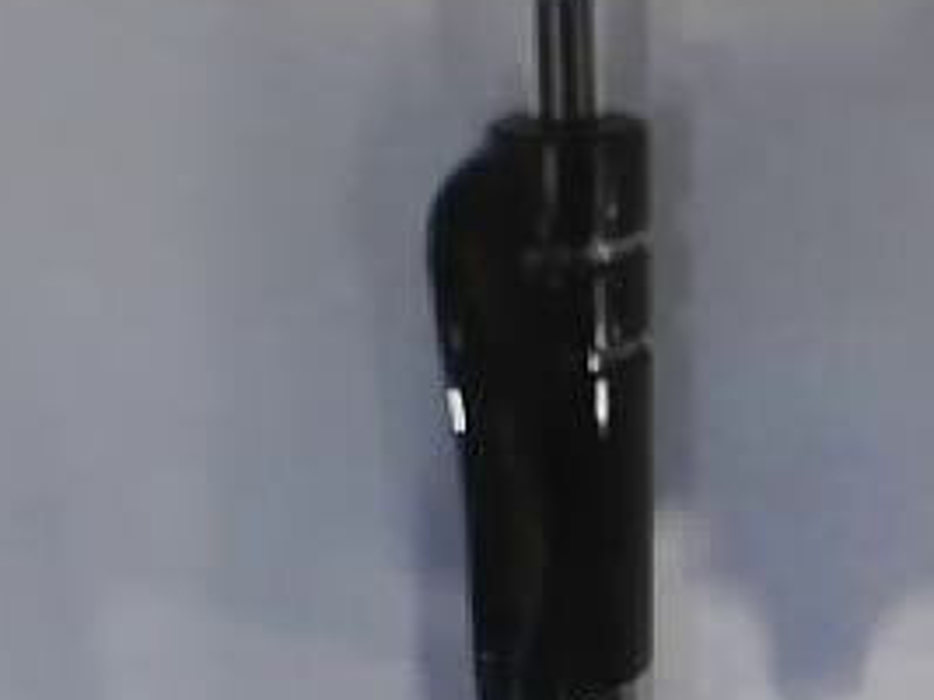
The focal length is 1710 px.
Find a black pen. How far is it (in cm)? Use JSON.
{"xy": [540, 257], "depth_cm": 12.0}
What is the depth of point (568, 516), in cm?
12.7
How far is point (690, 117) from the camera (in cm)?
12.6
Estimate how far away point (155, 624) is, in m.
0.14
